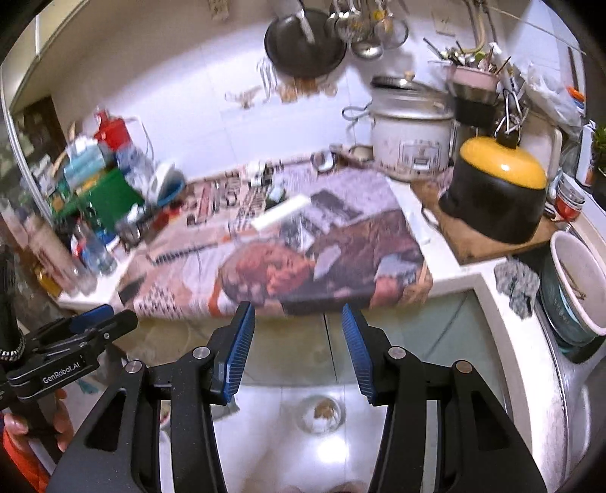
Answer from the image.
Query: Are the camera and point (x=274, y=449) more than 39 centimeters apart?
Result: yes
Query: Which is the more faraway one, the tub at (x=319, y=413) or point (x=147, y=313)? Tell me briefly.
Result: The tub at (x=319, y=413).
